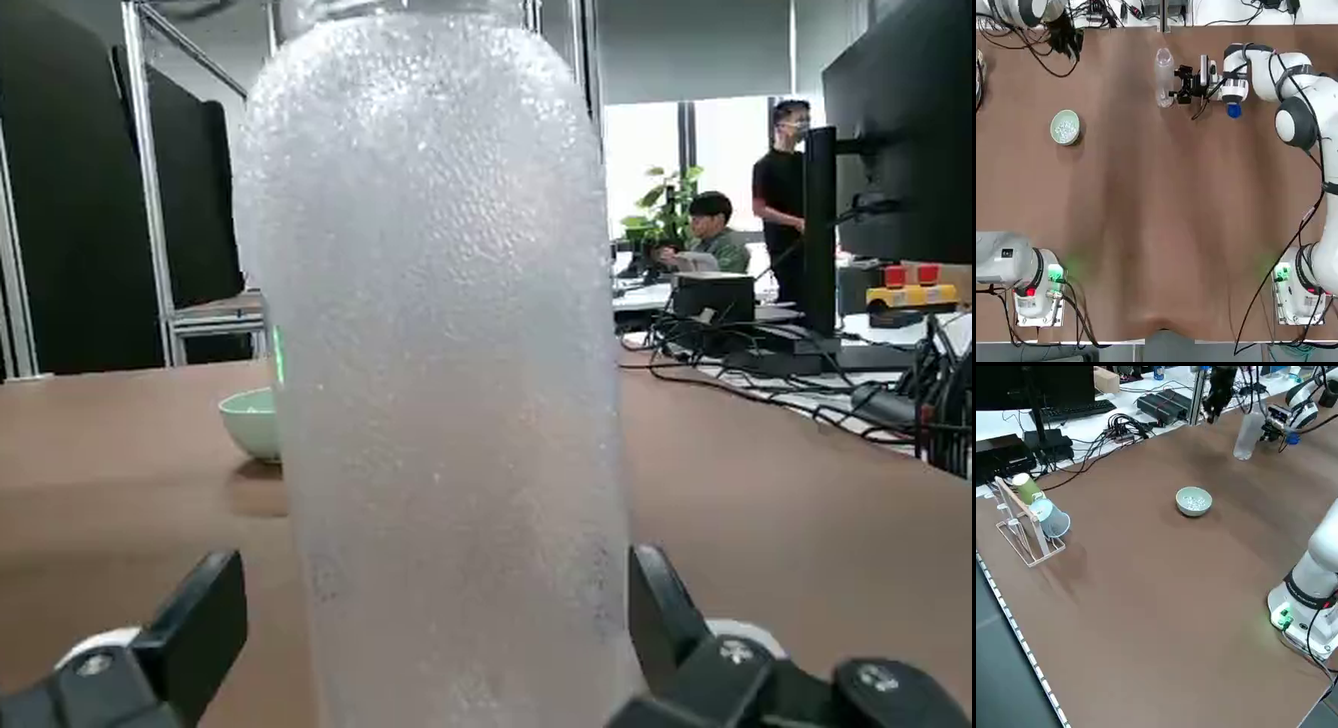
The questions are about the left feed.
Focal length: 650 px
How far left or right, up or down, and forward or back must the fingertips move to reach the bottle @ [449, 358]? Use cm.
0.3 cm to the right, 5.1 cm up and 2.1 cm back
